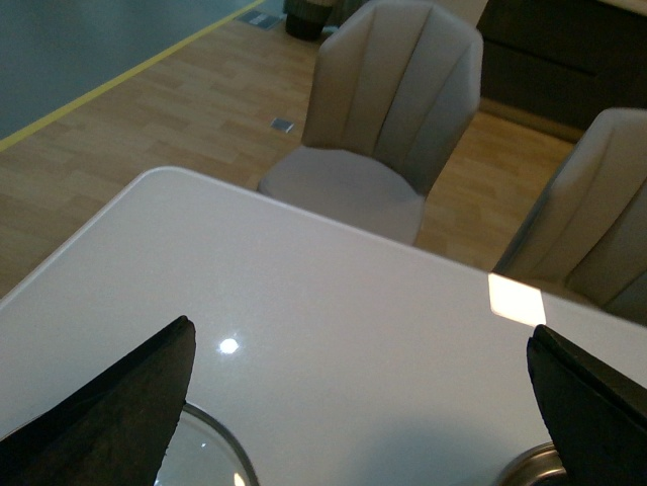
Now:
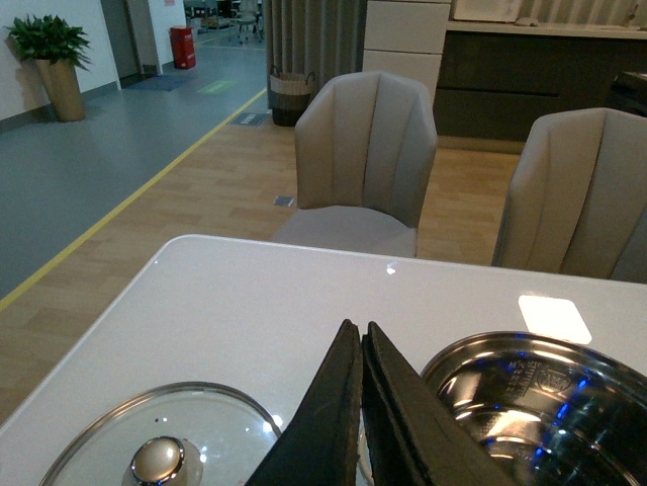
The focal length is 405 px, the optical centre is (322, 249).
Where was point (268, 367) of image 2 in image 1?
[254, 377]
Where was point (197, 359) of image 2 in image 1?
hidden
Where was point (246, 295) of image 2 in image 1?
[237, 267]
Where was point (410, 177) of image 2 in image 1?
[435, 140]
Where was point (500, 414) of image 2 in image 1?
out of view
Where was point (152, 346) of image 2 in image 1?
[108, 320]
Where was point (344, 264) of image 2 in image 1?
[359, 247]
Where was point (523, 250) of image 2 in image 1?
[538, 252]
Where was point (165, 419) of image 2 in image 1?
hidden
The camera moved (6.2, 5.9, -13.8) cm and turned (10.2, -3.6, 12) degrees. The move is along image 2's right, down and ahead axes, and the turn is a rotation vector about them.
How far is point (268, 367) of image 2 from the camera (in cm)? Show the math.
Same point in image 1: (254, 377)
Lens distortion: small
Without the rotation = (254, 377) rotated by (-10.2, 3.6, -12) degrees = (313, 470)
Disparity in y = 470 - 367 = 103 px
Pixels from centre = 470 - 249 = 221 px
Depth = (focal length * move down - pixels from centre * move ahead) / disparity = (405 * 5.9 - 221 * (-13.8)) / 103 = (2389.5 - (-3049.8)) / 103 = 5439.3 / 103 = 52.8 cm
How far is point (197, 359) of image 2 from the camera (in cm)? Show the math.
Same point in image 1: hidden, so can't triangulate
Depth by eye ~ 53.4 cm
